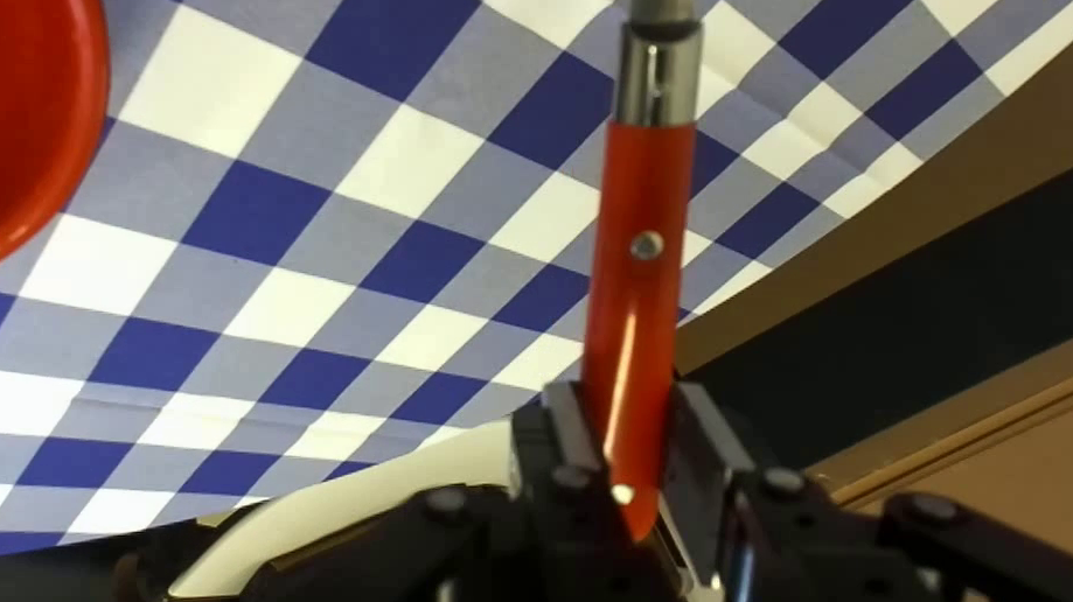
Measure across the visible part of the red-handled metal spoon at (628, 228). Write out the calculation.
Actual size ≈ 1.5 cm
Opposite edges: (596, 225), (685, 234)
Size in pixels = √((685 - 596)² + (234 - 225)²) = 89 px
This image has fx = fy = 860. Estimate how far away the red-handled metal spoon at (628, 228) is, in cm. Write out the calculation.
Distance from the camera = focal length × actual size / size in pixels = 860 × 1.5 / 89 = 14.5 cm
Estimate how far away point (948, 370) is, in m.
0.826
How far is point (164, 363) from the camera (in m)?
0.364
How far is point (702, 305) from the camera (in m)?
0.470
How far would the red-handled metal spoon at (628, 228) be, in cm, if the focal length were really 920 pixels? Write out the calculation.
Distance from the camera = focal length × actual size / size in pixels = 920 × 1.5 / 89 = 15.5 cm
